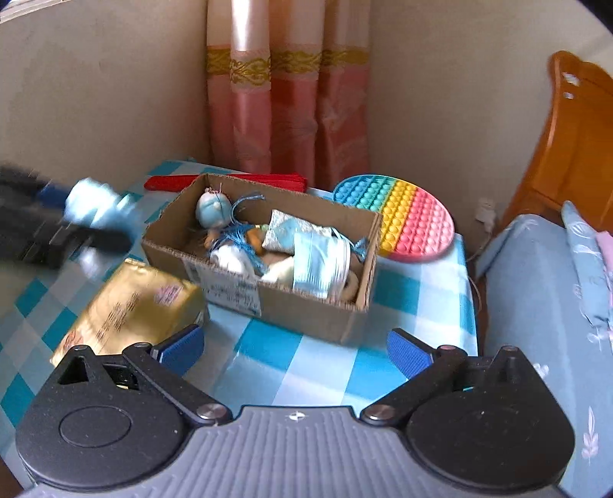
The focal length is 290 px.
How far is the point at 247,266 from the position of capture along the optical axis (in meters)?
0.276

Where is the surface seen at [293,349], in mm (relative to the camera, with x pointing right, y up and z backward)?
(-5, -84, -267)

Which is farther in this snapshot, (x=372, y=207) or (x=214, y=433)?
(x=372, y=207)

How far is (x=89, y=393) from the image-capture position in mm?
52

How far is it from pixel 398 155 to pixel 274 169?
60.7 cm

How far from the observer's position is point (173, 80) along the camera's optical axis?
43.5 cm

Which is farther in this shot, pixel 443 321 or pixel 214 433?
pixel 443 321

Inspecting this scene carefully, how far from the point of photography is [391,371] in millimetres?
254

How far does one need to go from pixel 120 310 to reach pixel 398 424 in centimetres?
23.3

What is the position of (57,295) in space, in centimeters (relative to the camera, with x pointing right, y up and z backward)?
(-32.0, -4.3, -27.7)

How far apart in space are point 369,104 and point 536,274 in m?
0.793

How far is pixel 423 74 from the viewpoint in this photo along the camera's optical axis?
0.750 meters

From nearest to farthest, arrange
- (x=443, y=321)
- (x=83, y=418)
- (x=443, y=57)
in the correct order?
(x=83, y=418) < (x=443, y=321) < (x=443, y=57)

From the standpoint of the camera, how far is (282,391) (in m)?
0.237

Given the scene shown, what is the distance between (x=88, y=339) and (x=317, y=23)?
1.974 ft

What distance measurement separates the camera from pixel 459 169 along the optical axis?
934 millimetres

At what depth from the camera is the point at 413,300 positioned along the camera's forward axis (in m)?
0.318

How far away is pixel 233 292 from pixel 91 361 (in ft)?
0.625

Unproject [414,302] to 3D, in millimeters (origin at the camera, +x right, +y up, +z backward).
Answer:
(137, -46, -315)

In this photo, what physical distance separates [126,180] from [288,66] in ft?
1.236

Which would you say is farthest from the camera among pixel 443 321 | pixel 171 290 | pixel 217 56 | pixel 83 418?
pixel 217 56

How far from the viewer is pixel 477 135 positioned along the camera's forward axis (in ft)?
2.656

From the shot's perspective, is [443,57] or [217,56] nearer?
[217,56]
